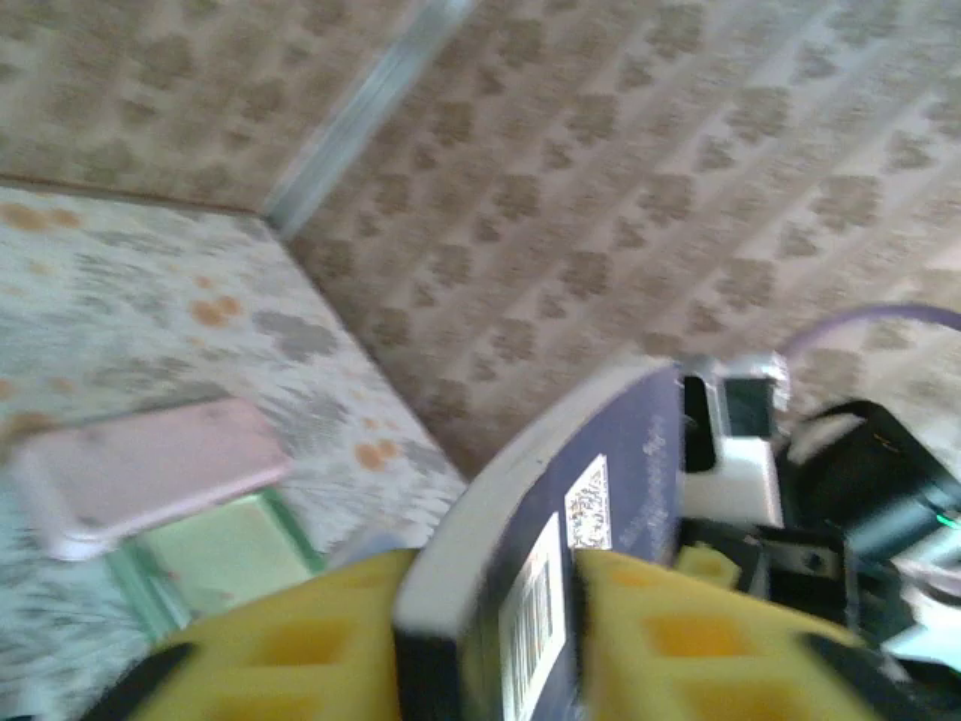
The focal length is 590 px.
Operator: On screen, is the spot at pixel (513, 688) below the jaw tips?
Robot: Yes.
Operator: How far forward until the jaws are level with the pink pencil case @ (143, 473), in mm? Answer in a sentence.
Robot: The pink pencil case @ (143, 473) lies ahead of the gripper tips, along the gripper axis, by 278 mm.
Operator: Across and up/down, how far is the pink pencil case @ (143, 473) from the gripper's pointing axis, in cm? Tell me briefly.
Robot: Shift 25.5 cm to the left and 18.9 cm down.
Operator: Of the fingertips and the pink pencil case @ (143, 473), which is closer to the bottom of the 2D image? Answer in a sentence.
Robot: The fingertips are closer to the bottom edge than the pink pencil case @ (143, 473).
